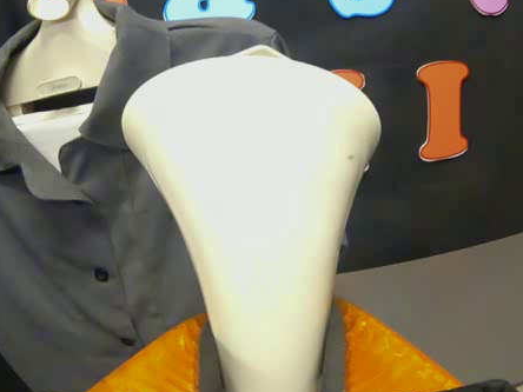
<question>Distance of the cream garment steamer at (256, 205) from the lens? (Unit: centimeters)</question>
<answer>11.7</answer>
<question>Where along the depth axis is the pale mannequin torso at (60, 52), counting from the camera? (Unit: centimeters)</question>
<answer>33.0</answer>
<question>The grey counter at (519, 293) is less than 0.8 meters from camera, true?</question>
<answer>Yes.</answer>
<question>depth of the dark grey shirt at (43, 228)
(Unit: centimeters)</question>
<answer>35.6</answer>
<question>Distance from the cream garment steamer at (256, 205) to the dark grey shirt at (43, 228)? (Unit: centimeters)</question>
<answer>33.1</answer>
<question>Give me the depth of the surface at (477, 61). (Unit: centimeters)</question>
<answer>100.5</answer>
